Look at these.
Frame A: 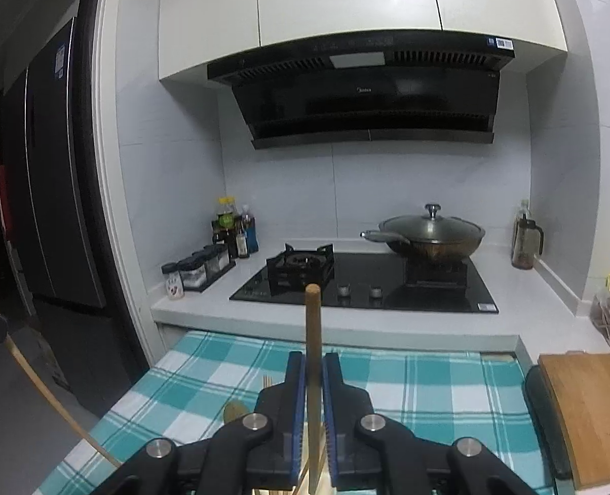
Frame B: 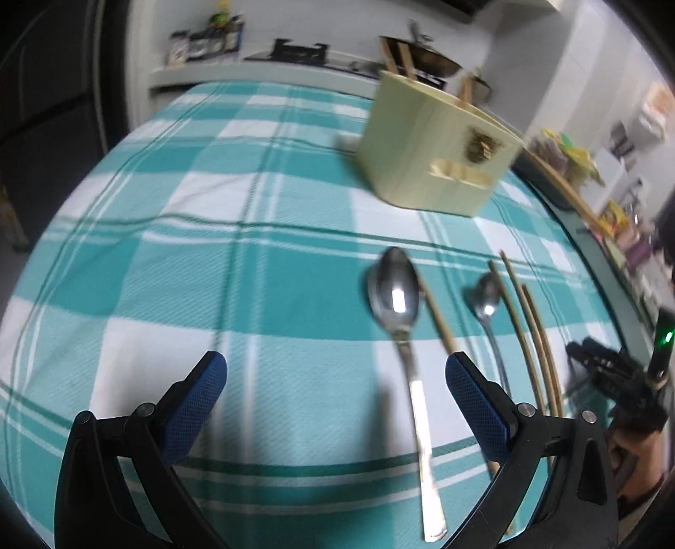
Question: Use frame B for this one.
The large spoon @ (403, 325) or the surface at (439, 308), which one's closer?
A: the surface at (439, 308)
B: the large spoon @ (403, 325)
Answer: B

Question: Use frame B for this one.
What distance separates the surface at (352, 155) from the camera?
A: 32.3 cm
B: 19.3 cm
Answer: A

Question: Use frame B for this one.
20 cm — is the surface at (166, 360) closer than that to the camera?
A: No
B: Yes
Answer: B

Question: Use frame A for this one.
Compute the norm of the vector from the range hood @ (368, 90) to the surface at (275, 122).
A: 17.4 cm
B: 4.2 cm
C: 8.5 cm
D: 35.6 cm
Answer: D

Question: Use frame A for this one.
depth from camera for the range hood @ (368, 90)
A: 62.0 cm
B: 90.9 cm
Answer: B

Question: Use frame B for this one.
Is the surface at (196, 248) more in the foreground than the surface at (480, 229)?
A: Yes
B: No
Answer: A

